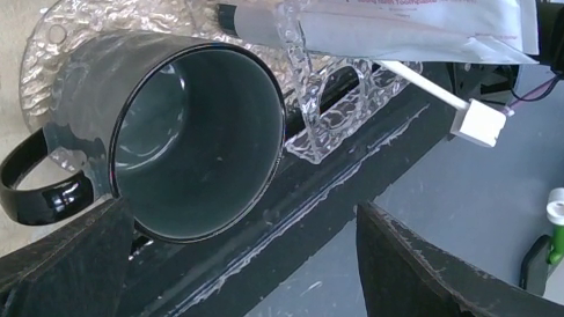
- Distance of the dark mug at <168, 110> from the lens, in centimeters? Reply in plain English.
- Its depth is about 29cm.
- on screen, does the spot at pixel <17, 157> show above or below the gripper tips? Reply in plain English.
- The spot at pixel <17, 157> appears above the gripper tips in the picture.
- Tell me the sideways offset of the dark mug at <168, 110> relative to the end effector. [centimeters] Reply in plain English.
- Approximately 5cm to the left.
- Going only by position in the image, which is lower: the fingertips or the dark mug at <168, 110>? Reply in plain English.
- In the image, the fingertips appear lower than the dark mug at <168, 110>.
